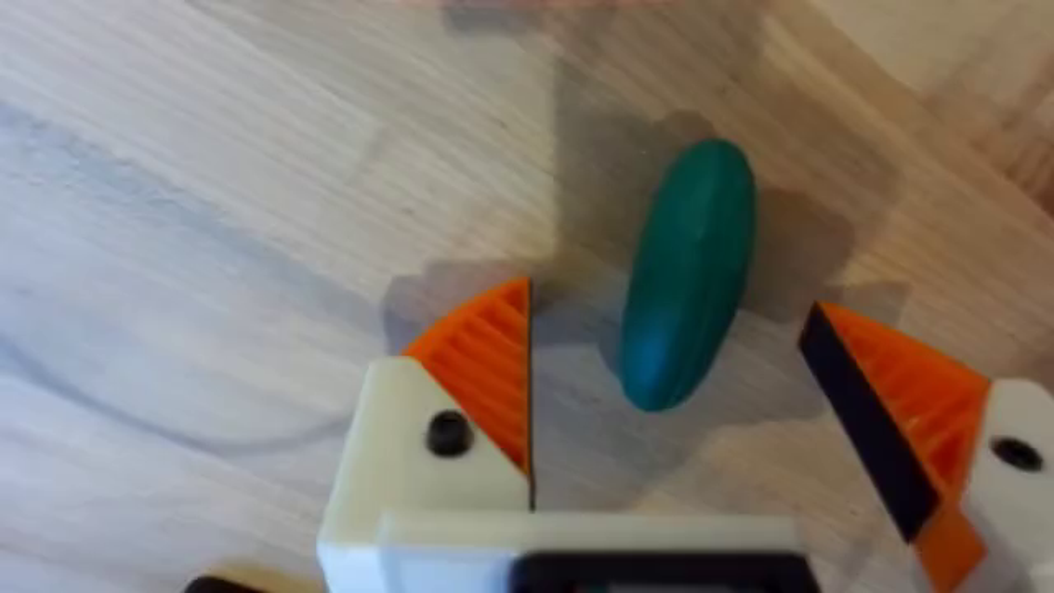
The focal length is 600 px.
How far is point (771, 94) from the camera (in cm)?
17.5
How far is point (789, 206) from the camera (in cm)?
19.1
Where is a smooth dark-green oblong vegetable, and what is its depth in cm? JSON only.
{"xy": [697, 238], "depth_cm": 16.3}
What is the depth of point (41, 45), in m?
0.158
